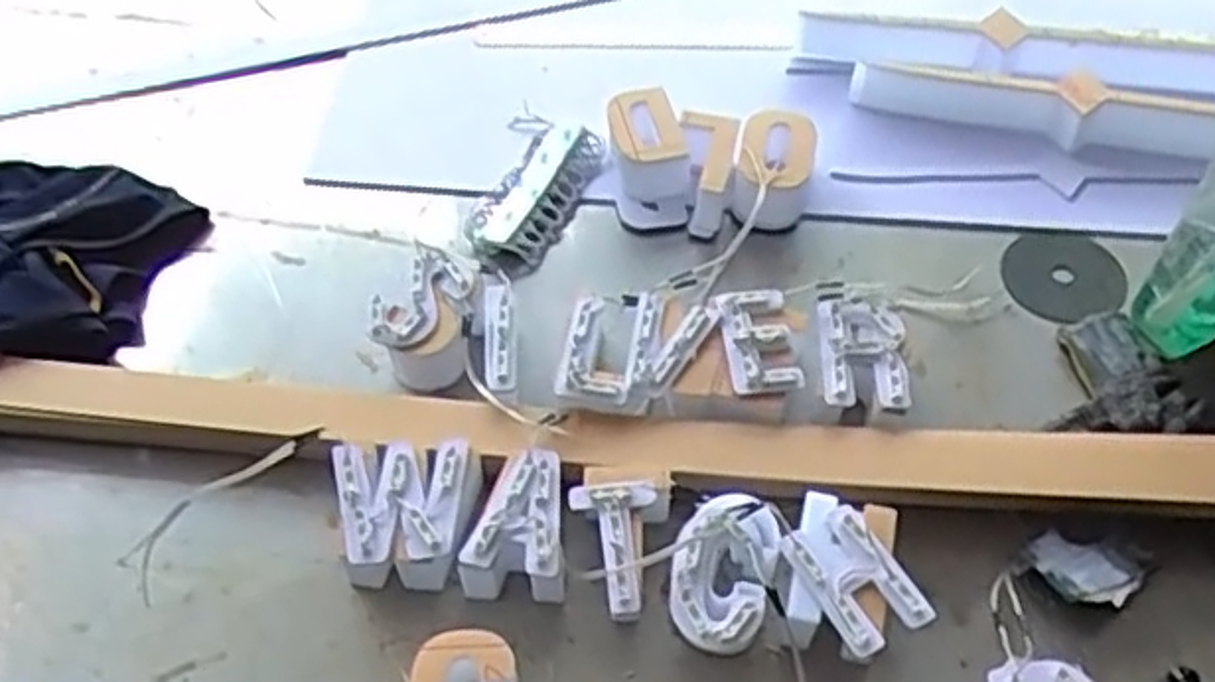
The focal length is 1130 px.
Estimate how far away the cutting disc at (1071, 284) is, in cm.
84.7
